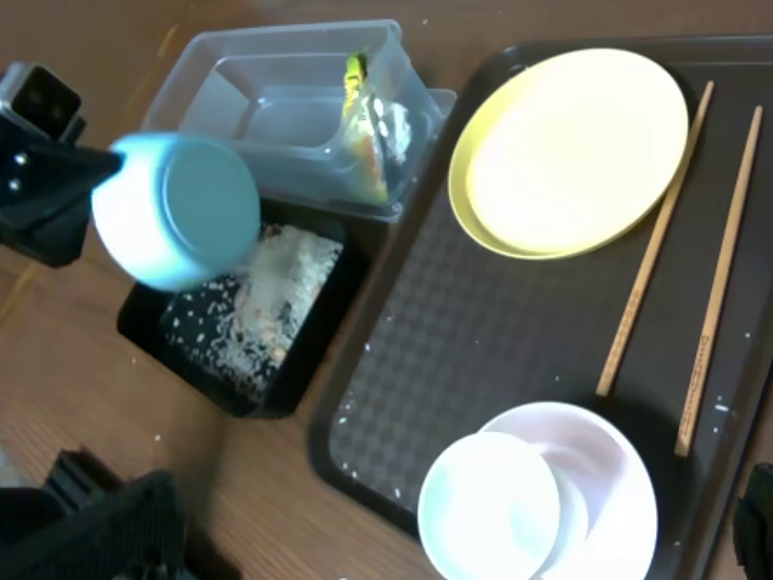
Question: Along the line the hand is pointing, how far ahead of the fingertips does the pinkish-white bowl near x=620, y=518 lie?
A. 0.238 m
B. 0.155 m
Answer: B

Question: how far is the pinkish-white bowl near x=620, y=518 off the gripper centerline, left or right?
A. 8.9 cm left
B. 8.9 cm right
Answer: B

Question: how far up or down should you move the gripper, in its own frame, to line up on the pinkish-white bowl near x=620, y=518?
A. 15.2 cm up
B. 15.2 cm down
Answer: B

